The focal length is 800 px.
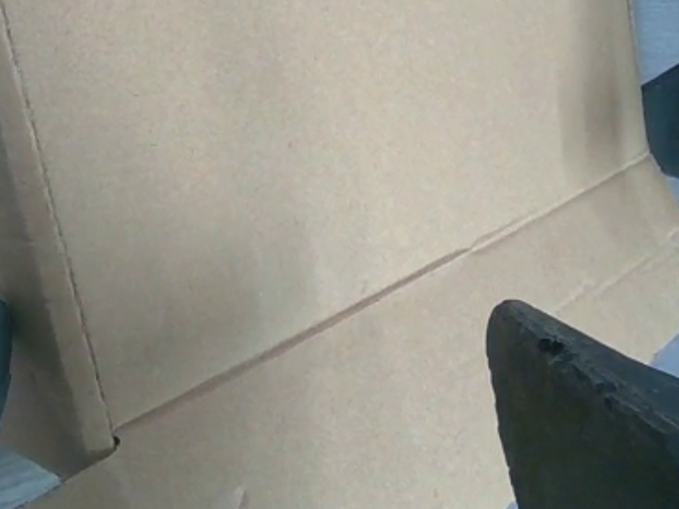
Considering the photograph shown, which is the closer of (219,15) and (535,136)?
(219,15)

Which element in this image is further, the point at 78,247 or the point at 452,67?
the point at 452,67

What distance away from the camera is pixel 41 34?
0.132 meters

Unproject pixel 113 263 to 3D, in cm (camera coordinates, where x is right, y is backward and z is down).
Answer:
(-4.2, -14.4, 0.2)

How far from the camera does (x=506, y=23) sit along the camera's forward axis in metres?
0.245

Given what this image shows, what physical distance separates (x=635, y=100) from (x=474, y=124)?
11.0 cm

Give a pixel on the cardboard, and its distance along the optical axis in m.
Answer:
[287,41], 0.177 m

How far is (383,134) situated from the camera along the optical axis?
0.203 m

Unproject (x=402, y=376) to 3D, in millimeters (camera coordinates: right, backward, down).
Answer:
(15, -198, 29)

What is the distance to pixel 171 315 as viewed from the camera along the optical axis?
0.505 ft

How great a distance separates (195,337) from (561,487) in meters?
0.074

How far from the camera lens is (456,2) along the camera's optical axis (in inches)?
8.88

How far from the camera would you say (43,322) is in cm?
13.9

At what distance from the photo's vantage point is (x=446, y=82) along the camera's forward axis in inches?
8.76

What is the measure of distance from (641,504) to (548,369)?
0.029 m

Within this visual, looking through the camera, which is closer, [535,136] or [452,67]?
[452,67]

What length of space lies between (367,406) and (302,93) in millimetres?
73

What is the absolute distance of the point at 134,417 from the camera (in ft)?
0.488
